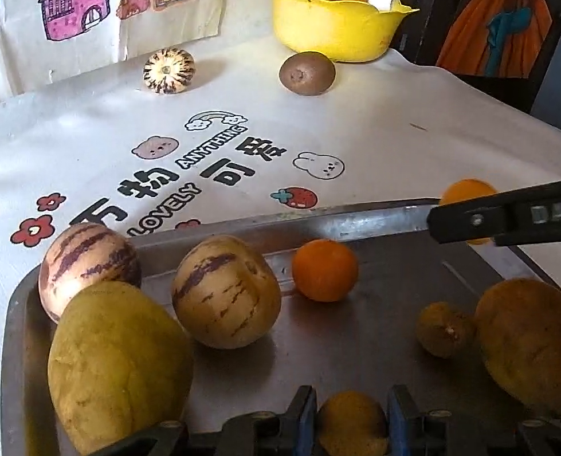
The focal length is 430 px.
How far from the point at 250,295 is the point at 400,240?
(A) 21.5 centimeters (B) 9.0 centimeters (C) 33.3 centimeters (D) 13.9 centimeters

D

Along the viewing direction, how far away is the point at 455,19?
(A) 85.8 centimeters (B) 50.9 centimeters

A

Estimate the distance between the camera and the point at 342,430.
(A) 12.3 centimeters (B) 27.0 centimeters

A

